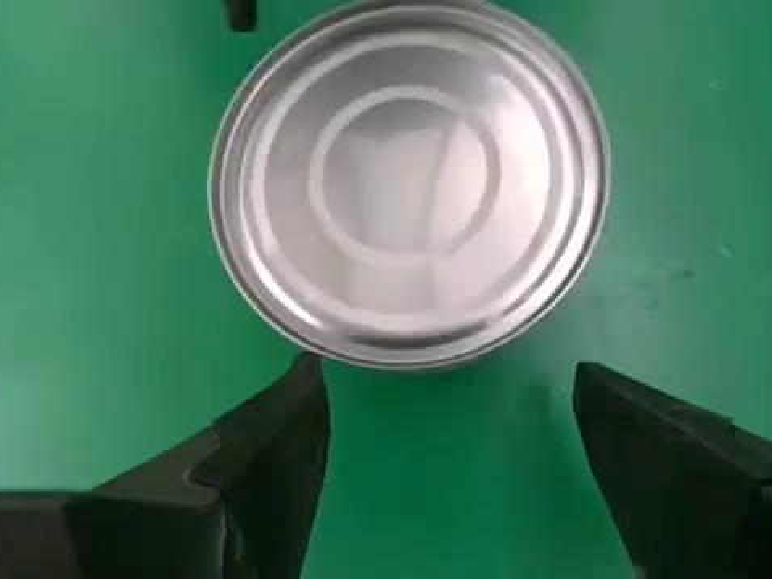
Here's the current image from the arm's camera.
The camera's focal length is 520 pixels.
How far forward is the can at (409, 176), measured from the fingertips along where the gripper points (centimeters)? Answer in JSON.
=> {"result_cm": 1.2}
